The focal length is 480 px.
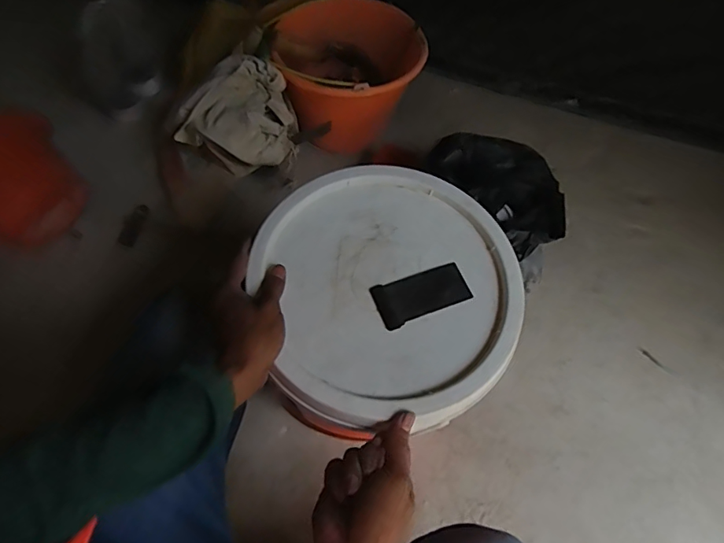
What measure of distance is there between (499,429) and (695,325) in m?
0.431

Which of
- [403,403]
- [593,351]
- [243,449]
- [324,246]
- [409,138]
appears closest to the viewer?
[403,403]

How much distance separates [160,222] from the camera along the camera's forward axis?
95.5 centimetres

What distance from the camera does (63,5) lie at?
90.1 cm

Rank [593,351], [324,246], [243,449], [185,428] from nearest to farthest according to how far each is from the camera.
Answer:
1. [185,428]
2. [324,246]
3. [243,449]
4. [593,351]

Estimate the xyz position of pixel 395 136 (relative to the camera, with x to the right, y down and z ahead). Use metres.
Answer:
(0.086, -0.353, 1.261)

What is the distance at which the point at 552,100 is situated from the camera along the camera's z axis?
1297 mm

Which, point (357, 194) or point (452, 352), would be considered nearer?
point (452, 352)

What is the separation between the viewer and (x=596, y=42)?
1.121 m

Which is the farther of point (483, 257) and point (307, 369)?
point (483, 257)

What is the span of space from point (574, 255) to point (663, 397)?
297mm

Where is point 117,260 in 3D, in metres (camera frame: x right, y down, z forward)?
(-0.485, -0.021, 0.928)

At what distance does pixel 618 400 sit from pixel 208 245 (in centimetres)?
82.2

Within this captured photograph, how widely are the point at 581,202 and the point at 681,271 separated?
22.8 cm

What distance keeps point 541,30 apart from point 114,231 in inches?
41.70

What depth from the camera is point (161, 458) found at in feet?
1.286

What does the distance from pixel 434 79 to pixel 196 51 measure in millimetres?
564

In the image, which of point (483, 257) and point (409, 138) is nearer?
point (483, 257)

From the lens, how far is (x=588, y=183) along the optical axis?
1.077 metres

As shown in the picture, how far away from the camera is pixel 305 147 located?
943mm

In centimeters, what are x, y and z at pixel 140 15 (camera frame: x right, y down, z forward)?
(-47.7, -55.1, 101.0)

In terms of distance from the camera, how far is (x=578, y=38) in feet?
3.696

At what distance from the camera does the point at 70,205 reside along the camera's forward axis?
87.1 centimetres
